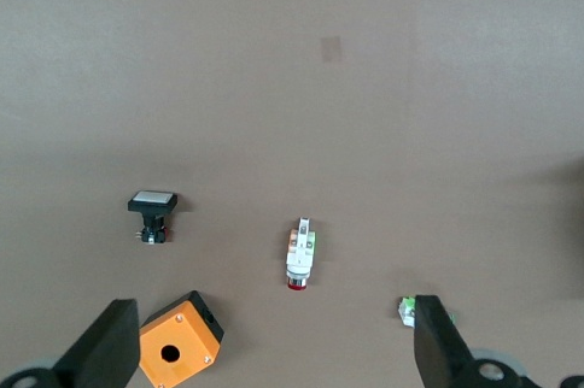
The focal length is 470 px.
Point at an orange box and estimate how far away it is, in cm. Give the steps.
Location: (180, 337)
Endpoints: (159, 312), (196, 373)
Apparent size = sqrt((196 - 159)^2 + (373 - 312)^2) = 71 px
Physical size: about 8.1 cm
Depth = focal length * physical size / apparent size = 470 * 8.1 / 71 = 53.6 cm
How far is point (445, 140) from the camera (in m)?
0.566
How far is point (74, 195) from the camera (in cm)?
57.9
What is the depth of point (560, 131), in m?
0.563
